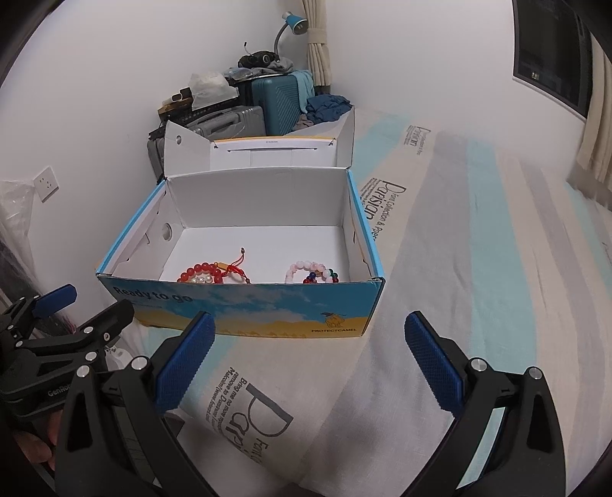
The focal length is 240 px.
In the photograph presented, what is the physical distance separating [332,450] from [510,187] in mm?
926

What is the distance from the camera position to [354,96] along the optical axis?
3.541 ft

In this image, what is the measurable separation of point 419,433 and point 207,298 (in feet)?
0.919

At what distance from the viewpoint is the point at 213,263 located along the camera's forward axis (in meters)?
0.375

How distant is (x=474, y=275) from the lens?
1.143 ft

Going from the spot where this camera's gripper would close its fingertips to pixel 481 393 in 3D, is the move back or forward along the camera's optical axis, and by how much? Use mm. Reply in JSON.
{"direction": "back", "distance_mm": 82}

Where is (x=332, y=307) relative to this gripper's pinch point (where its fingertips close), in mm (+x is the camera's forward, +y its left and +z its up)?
(104, -20, -22)

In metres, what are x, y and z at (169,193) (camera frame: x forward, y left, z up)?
(0.377, 0.268, 0.106)

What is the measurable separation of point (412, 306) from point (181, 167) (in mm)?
501

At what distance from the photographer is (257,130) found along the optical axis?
0.871m

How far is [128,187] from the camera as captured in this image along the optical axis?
70.0 centimetres

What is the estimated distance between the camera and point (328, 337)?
0.285m

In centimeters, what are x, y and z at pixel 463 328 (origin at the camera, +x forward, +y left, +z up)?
(27.8, -22.0, -11.5)

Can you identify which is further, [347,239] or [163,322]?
[347,239]

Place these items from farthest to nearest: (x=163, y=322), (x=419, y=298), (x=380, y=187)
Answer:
(x=380, y=187) → (x=419, y=298) → (x=163, y=322)

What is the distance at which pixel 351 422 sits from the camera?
207mm

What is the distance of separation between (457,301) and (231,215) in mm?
422

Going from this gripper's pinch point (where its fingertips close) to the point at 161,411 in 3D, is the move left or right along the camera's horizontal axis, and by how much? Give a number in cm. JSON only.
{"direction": "left", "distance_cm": 4.9}

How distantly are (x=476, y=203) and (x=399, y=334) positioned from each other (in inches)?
18.92

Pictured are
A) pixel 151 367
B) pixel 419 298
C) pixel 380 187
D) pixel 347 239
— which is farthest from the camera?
pixel 380 187

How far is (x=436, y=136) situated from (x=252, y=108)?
792 mm

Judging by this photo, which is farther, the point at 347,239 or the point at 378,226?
the point at 378,226

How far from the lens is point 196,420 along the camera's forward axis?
0.230 m

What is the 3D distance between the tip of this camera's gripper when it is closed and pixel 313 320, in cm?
13.2

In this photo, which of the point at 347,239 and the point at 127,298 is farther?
the point at 347,239

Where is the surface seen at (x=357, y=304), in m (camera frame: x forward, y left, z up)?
(0.232, -0.046, -0.056)

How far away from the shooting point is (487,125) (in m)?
0.794
